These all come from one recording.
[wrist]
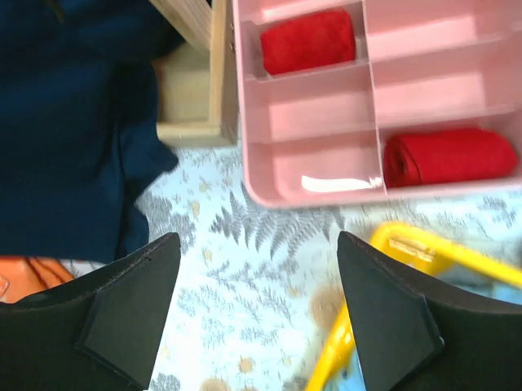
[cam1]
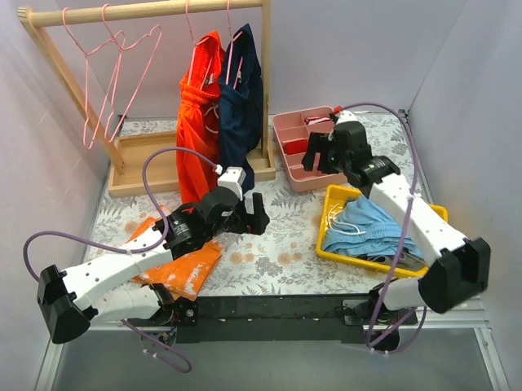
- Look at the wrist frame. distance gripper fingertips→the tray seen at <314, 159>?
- Roughly 21.8 cm
